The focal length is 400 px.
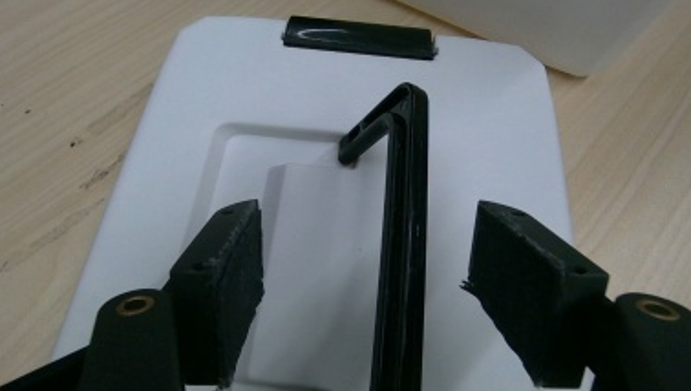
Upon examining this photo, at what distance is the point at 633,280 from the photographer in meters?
0.17

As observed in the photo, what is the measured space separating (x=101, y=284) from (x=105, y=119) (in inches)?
3.86

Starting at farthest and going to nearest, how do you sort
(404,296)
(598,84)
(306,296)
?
(598,84)
(306,296)
(404,296)

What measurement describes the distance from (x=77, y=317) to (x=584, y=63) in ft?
0.80

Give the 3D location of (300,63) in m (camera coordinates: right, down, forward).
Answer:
(-0.020, -0.060, 0.179)

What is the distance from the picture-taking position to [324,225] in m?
0.15

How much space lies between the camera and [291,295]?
0.14 m

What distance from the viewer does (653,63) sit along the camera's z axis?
0.730ft

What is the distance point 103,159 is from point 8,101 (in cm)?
6.7

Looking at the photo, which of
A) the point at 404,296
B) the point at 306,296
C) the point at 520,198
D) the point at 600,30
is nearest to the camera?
the point at 404,296

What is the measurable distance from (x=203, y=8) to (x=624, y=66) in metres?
0.24

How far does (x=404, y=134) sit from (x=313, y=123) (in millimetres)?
57

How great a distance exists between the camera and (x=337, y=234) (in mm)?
147

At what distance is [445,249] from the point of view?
148 millimetres

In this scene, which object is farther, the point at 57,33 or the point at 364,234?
the point at 57,33

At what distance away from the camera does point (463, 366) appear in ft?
0.43

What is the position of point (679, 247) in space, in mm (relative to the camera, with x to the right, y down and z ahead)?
(146, 23, 177)

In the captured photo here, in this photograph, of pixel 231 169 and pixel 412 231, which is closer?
pixel 412 231

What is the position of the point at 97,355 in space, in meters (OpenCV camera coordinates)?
(-0.034, 0.022, 0.053)

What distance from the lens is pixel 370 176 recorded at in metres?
0.16

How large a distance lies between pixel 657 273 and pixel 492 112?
0.10 m

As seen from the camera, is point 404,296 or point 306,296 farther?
point 306,296

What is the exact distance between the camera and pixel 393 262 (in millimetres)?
100
